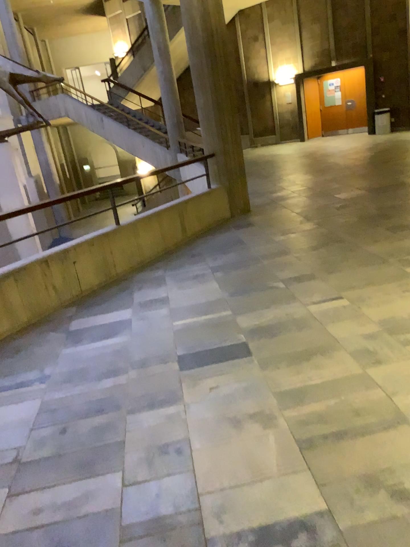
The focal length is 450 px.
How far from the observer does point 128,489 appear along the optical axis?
185 centimetres

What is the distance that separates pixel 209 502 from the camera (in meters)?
1.73

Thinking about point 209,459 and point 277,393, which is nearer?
point 209,459

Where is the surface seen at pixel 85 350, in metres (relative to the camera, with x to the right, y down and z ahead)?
(-0.82, 0.57, 3.14)

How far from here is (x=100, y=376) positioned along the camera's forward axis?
2.77 metres

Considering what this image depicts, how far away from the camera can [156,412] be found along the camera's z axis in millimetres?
2330

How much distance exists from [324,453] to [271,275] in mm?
2133

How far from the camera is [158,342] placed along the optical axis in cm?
310

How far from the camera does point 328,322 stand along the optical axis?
2.93 m

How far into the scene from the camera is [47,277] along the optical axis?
13.0 feet

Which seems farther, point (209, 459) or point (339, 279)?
point (339, 279)

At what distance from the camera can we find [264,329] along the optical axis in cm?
300

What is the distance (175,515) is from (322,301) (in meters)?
1.94

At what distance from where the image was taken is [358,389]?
2.23 metres

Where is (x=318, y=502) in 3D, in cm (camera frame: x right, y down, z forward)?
(41, 85, 165)

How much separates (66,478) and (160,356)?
40.7 inches

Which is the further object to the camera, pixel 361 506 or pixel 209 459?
pixel 209 459

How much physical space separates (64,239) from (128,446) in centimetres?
257

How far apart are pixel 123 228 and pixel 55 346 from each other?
172 centimetres

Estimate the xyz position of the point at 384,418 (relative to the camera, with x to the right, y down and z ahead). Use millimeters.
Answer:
(794, 665, 2000)

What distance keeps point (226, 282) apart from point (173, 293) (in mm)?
470

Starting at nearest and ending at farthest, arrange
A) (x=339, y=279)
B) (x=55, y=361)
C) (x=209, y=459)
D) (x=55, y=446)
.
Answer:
(x=209, y=459), (x=55, y=446), (x=55, y=361), (x=339, y=279)

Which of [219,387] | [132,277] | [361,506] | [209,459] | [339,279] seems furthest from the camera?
[132,277]
